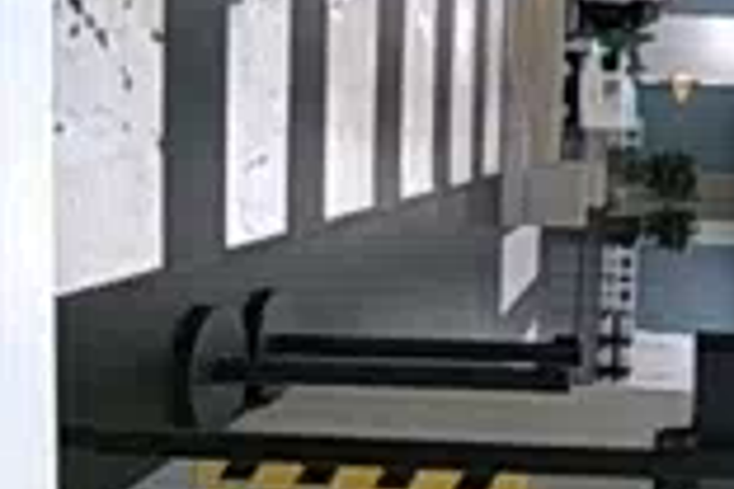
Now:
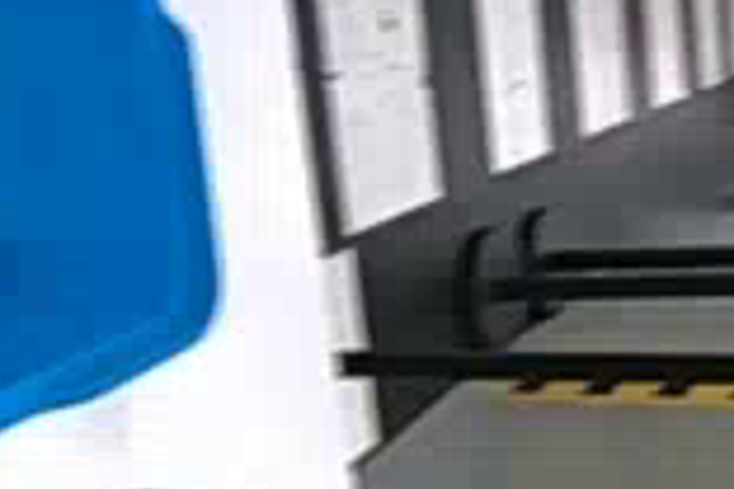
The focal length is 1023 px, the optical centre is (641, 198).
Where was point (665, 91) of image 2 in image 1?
[412, 184]
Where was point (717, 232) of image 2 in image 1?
[452, 327]
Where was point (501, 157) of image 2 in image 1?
[234, 232]
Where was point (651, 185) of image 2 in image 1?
[389, 275]
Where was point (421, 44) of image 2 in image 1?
[160, 107]
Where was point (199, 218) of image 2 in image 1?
out of view
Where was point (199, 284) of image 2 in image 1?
out of view
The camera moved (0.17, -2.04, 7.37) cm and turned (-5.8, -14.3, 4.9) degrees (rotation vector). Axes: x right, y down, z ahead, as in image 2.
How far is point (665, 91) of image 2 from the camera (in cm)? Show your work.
Match in image 1: (412, 184)
Lens distortion: small
Corrected for the turn = (412, 184) rotated by (5.8, 14.3, -4.9) degrees = (666, 90)
Disparity in x = 666 - 665 = 1 px, too small to triangulate
Depth by eye ≈ 438.4 cm
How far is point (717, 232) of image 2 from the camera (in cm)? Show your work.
Match in image 1: (452, 327)
Lens distortion: small
Corrected for the turn = (452, 327) rotated by (5.8, 14.3, -4.9) degrees = (717, 226)
Disparity in y = 226 - 232 = -6 px, too small to triangulate
Depth by eye ≈ 542.8 cm
